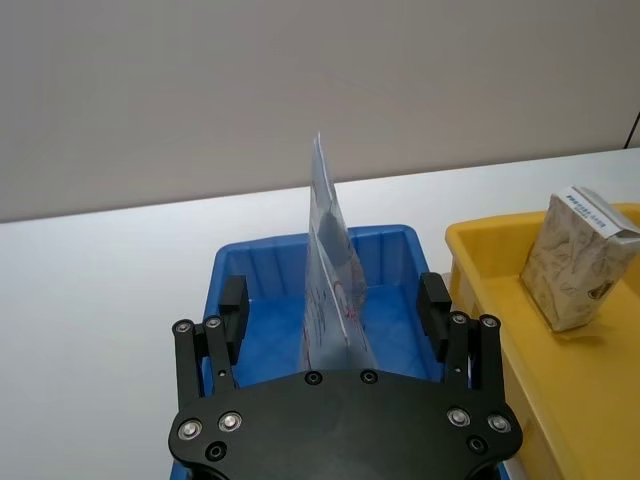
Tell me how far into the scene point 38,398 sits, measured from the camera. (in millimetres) 339 millimetres.
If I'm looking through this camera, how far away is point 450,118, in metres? 0.525 metres.
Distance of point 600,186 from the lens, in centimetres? 51.8 centimetres.
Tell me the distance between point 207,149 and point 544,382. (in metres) 0.442 metres.
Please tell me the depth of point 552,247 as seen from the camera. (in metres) 0.340 metres.
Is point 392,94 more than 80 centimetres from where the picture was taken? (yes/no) No.
